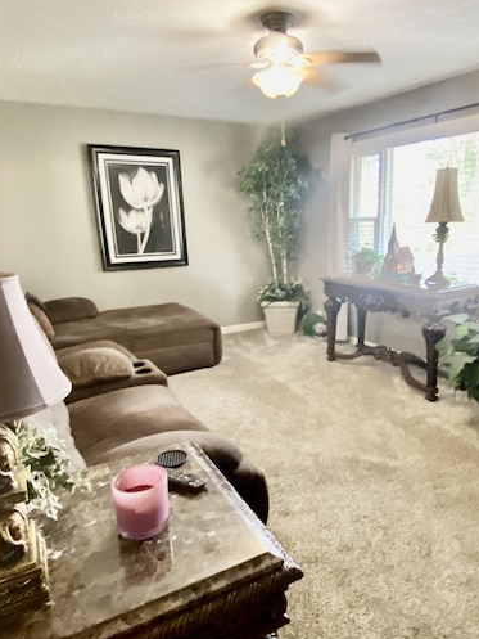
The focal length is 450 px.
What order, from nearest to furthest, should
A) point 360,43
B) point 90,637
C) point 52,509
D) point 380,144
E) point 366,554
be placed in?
1. point 90,637
2. point 52,509
3. point 366,554
4. point 360,43
5. point 380,144

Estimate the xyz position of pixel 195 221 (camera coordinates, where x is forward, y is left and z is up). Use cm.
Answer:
(504, 44, 104)

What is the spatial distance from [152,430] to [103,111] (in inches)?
143

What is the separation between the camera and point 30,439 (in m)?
0.99

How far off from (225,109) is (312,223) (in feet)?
4.63

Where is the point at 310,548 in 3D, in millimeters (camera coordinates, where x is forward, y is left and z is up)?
(1823, -298, -950)

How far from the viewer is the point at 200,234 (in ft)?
16.7

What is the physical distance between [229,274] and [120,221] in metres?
1.31

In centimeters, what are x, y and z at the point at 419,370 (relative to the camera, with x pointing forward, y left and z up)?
(382, -158, -45)

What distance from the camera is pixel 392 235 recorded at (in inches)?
148

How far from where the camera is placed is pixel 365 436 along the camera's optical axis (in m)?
2.71

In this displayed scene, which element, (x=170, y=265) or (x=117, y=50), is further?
(x=170, y=265)

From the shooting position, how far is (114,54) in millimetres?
2959

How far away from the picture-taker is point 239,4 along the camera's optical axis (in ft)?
7.26

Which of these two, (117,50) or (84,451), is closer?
(84,451)

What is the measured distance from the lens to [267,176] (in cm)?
466

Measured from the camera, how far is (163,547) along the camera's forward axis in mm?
959

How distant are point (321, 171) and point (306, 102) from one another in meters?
0.77

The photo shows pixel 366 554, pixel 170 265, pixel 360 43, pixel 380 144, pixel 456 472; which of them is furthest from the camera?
pixel 170 265

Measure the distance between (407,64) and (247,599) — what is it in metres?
3.35

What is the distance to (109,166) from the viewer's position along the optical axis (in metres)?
4.56

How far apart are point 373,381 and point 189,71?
2656 mm
